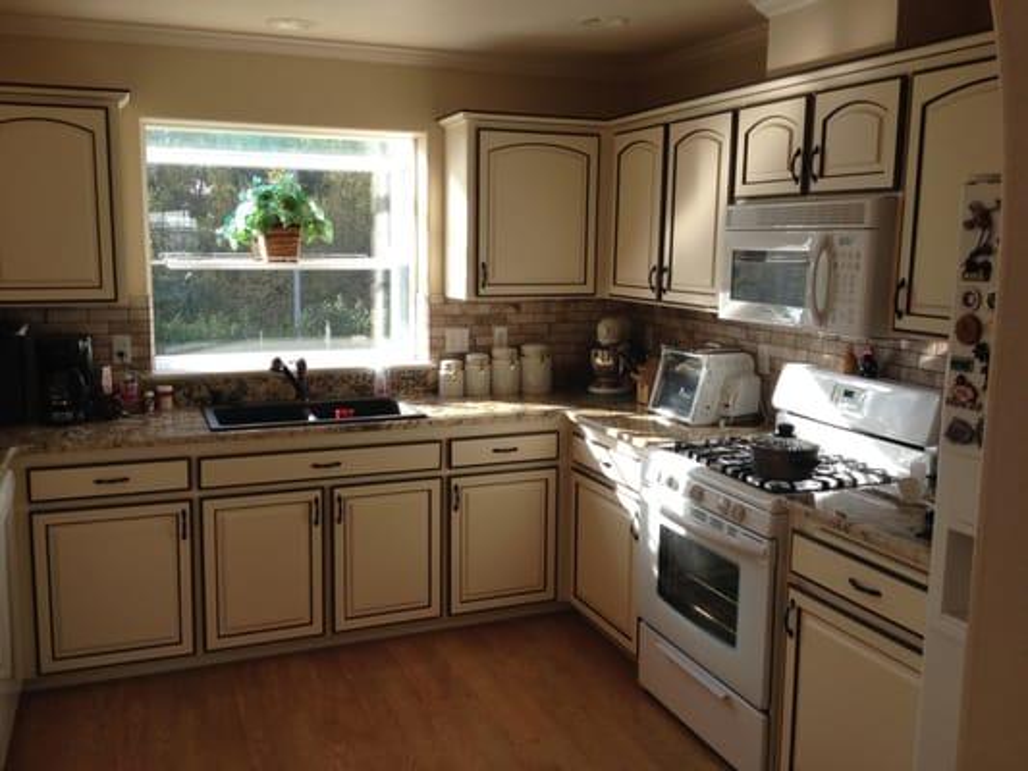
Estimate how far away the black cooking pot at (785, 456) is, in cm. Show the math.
Endpoints: (751, 452), (819, 452)
True span ≈ 19.8 cm
Apparent span = 819 - 751 = 68 px
Focal length ≈ 950 px
Distance = focal length * true span / apparent span = 950 * 19.8 / 68 = 276.6 cm
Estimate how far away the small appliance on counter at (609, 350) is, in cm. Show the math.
Endpoints: (611, 315), (609, 394)
True span ≈ 36.3 cm
Apparent span = sqrt((611 - 609)^2 + (394 - 315)^2) = 79 px
Distance = focal length * true span / apparent span = 950 * 36.3 / 79 = 436.5 cm
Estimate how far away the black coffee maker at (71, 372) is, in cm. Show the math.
Endpoints: (64, 333), (71, 422)
True span ≈ 32.8 cm
Apparent span = sqrt((71 - 64)^2 + (422 - 333)^2) = 89 px
Distance = focal length * true span / apparent span = 950 * 32.8 / 89 = 350.1 cm
